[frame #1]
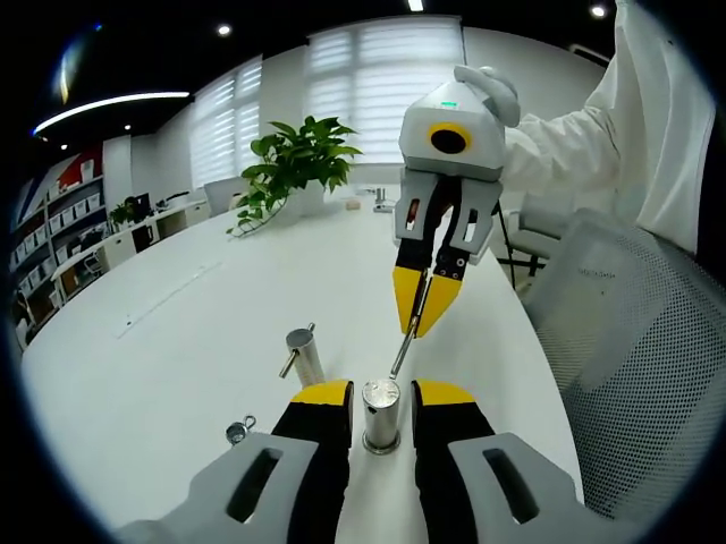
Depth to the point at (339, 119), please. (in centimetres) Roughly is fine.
208
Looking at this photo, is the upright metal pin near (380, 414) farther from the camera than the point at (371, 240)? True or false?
False
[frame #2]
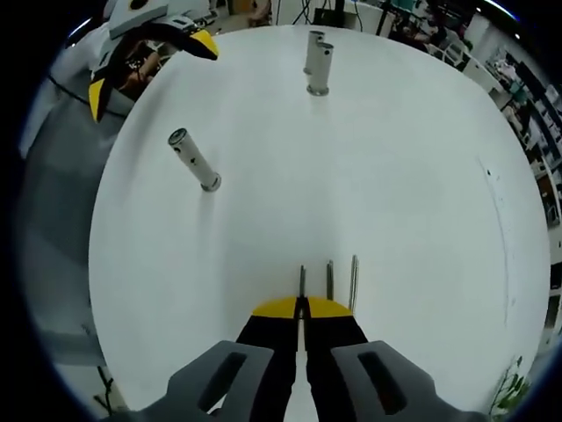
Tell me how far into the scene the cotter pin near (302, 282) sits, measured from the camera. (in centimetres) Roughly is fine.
13
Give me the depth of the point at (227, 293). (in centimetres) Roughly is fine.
12
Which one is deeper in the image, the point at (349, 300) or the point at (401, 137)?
point at (401, 137)
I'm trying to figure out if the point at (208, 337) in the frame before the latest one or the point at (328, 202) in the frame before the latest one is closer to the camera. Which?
point at (208, 337) in the frame before the latest one
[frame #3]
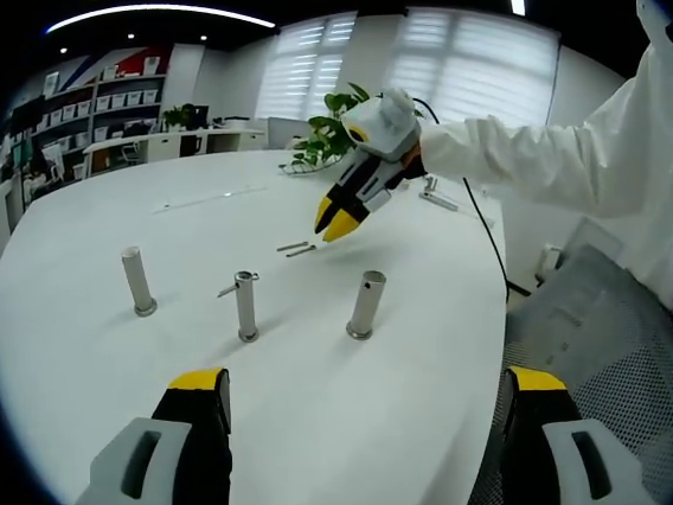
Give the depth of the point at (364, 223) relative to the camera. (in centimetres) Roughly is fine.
49
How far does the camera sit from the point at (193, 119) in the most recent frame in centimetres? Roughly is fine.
271
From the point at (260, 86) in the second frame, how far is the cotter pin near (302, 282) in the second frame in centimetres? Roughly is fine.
22
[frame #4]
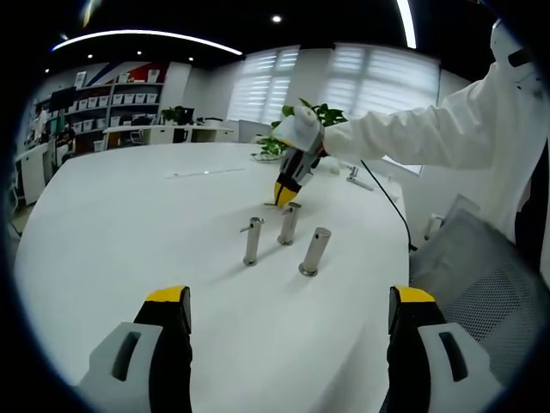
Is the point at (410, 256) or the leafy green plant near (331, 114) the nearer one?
point at (410, 256)
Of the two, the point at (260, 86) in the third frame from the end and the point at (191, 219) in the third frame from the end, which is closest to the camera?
point at (191, 219) in the third frame from the end
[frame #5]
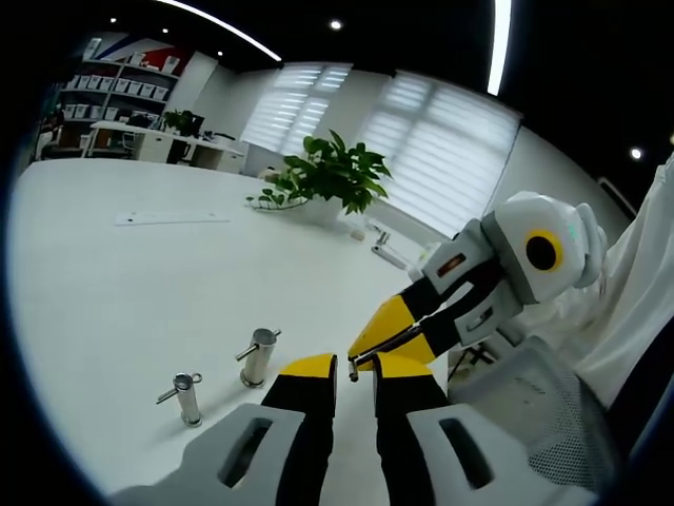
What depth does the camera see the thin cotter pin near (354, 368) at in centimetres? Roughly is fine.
12
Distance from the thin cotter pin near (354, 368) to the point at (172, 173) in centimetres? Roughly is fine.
88
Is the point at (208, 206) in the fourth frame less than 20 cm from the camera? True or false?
False
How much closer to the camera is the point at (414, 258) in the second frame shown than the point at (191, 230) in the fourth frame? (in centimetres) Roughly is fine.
12
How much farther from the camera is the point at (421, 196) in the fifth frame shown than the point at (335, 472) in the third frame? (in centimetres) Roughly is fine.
216
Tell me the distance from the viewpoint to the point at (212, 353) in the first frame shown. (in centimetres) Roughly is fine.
21
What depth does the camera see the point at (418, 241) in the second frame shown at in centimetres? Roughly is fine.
13
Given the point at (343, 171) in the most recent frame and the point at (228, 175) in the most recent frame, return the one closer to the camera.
point at (343, 171) in the most recent frame
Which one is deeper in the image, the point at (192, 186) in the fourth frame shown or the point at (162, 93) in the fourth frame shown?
point at (162, 93) in the fourth frame shown
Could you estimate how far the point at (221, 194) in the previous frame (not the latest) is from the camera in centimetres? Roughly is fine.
39
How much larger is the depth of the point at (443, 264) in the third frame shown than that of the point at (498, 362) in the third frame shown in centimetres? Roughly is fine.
19
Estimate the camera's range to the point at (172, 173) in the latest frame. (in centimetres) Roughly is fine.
57
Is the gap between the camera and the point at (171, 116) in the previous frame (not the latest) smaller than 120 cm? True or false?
False
